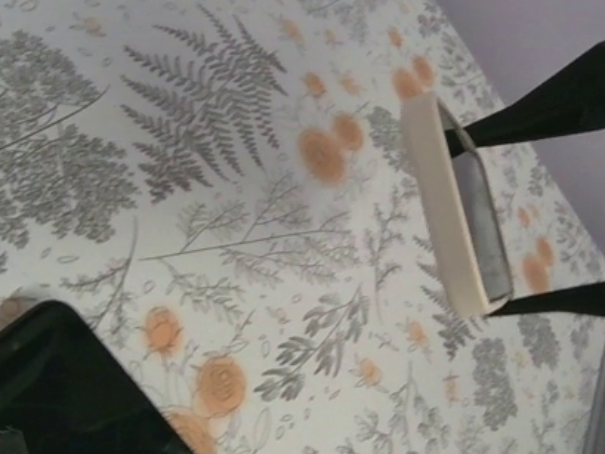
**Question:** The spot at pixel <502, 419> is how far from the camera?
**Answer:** I'd say 44.7 centimetres.

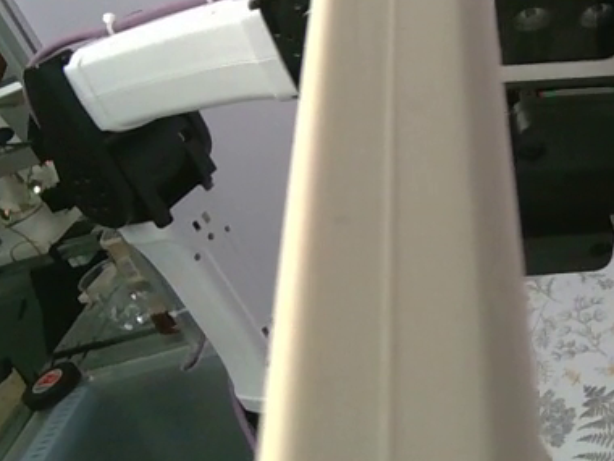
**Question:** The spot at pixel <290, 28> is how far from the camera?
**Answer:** I'd say 32.1 centimetres.

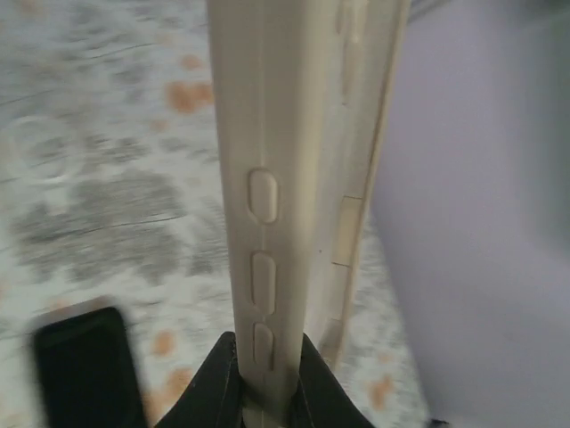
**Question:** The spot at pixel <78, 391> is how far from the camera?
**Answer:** I'd say 25.7 centimetres.

